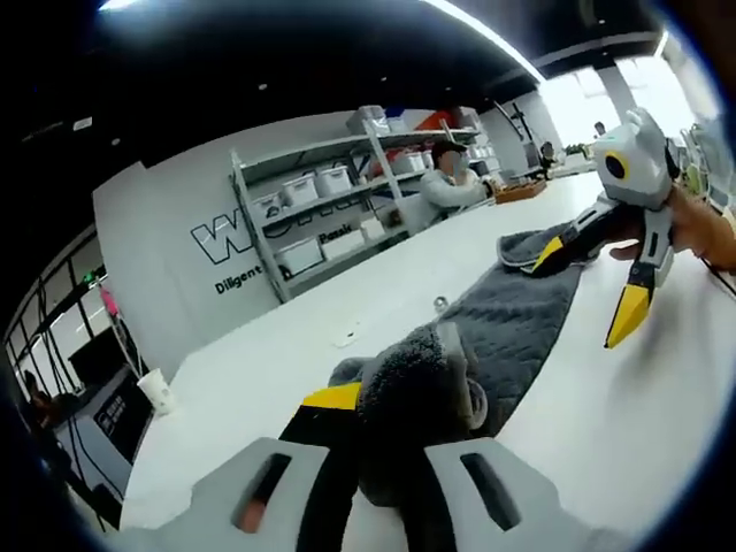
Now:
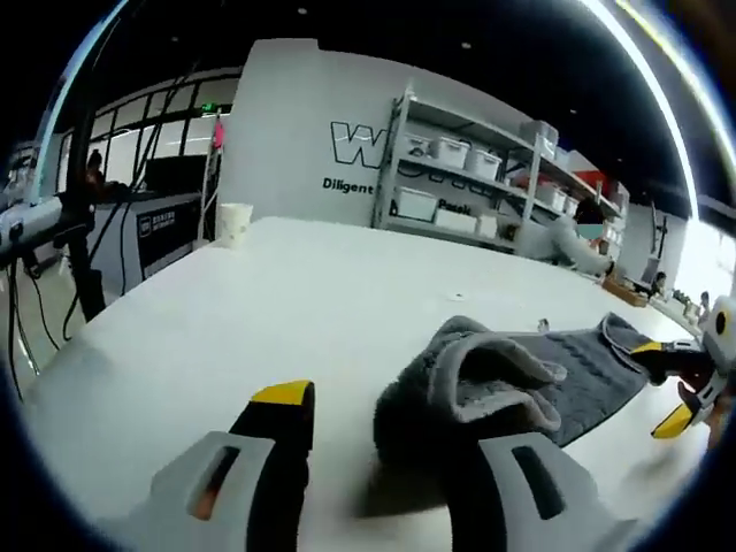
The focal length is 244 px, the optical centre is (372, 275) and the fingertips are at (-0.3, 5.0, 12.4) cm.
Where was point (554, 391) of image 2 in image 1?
[470, 374]
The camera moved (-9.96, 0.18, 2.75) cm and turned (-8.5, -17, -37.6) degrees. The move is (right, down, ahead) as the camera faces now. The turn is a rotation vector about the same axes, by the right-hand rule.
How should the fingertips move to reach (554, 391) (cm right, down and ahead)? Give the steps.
Match in image 1: (470, 374)
Lens distortion: too large to triangulate
Depth by eye ~ 16.6 cm
Right of the camera ~ 17.6 cm
Down from the camera ~ 11.2 cm
From the fingertips = (right, down, depth) - fingertips = (17.6, 11.2, 16.6) - (-0.3, 5.0, 12.4) = (17.9, 6.2, 4.2) cm
Between the fingers? no
